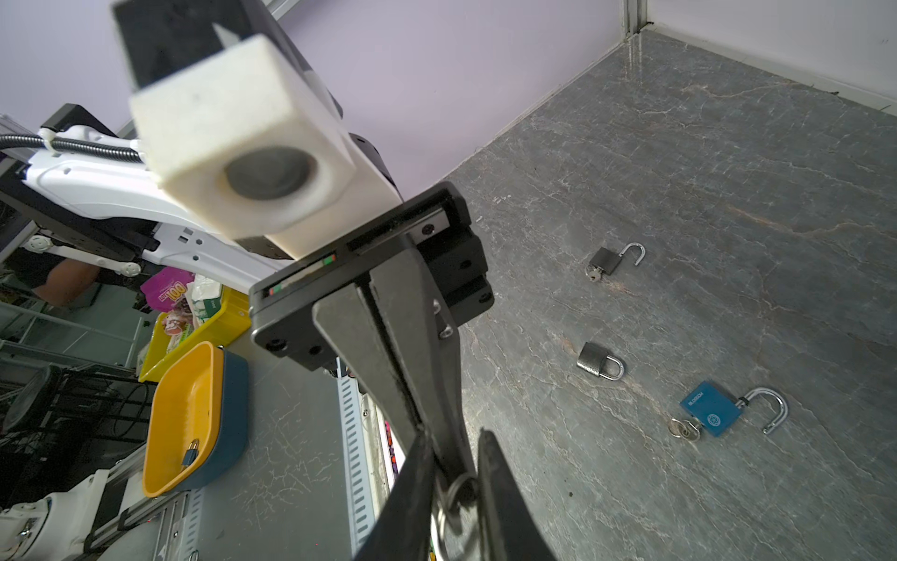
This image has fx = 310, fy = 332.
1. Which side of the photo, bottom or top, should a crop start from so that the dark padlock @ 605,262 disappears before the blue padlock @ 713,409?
top
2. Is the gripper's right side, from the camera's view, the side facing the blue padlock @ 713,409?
yes
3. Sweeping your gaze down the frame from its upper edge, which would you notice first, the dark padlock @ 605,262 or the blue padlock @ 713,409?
the dark padlock
